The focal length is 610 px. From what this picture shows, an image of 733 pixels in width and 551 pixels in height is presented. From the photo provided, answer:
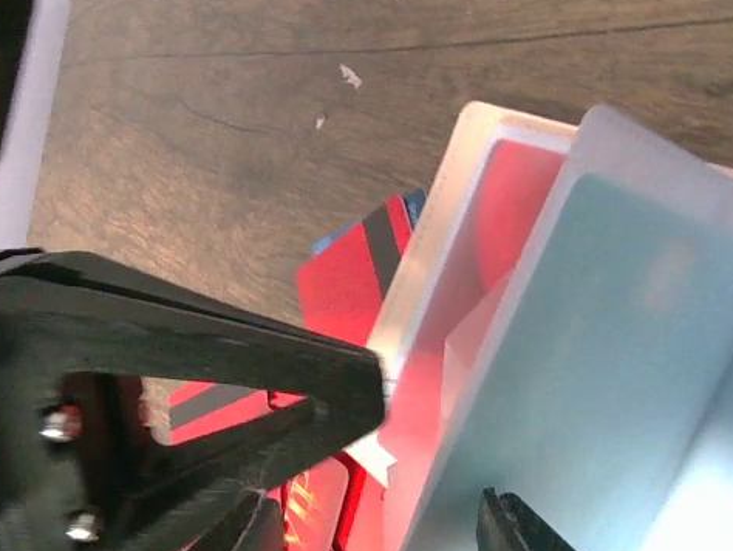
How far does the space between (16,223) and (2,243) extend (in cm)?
2.4

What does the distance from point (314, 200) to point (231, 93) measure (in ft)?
0.294

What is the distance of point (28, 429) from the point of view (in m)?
0.100

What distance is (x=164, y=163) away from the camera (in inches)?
12.64

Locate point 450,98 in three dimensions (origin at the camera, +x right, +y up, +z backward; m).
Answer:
(0.025, 0.051, -0.178)

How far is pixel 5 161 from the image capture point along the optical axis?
0.524 metres

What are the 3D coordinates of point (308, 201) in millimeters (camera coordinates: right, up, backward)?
(-21, 26, -222)

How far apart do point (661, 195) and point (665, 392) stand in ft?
0.110

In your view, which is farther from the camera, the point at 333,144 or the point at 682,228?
the point at 333,144

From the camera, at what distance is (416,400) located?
0.534 ft

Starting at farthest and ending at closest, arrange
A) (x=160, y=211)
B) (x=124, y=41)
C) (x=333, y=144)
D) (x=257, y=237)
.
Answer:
(x=124, y=41), (x=160, y=211), (x=257, y=237), (x=333, y=144)

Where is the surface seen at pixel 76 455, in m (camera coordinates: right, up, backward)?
(-0.052, -0.032, -0.105)

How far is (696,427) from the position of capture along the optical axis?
106mm

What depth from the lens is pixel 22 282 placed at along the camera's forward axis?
0.354ft

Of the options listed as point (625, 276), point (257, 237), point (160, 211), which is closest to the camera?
point (625, 276)

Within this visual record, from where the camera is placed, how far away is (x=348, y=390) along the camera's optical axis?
12.2cm

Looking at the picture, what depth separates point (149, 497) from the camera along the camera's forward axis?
0.124m

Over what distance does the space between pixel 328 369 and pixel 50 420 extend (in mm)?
50

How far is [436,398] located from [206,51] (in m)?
0.223

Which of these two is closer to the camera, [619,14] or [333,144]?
[619,14]

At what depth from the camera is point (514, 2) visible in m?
0.166

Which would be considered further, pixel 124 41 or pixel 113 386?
pixel 124 41
